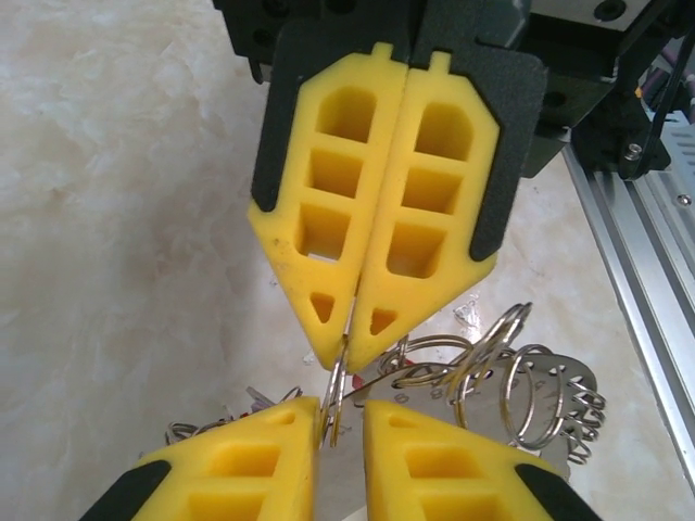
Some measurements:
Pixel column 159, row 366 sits 0.224 meters from the camera.
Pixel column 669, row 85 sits 0.304 meters from the camera.
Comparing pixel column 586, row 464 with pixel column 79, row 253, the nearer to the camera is pixel column 586, row 464.
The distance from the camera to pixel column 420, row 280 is 0.084 meters.
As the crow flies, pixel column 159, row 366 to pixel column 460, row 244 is 0.193 meters.
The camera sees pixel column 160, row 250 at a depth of 0.258 meters.
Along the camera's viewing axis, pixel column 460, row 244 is 0.083 meters out.
